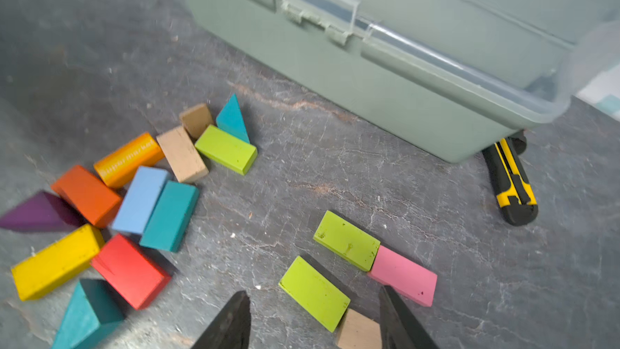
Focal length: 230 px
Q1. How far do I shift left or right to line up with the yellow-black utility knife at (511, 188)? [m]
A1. Right by 0.229 m.

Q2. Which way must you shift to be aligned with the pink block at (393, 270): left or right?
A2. Right.

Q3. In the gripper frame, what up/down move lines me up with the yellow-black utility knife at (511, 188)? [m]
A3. Down by 0.043 m.

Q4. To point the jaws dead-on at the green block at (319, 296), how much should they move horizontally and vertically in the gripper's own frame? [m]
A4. Right by 0.005 m, down by 0.093 m.

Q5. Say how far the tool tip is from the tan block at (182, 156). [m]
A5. 0.219 m.

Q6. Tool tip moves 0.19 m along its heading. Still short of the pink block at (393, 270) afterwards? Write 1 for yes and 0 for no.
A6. 0

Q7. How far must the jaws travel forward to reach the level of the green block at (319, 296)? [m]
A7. 0.080 m.

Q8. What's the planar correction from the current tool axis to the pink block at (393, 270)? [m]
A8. Right by 0.076 m, down by 0.085 m.

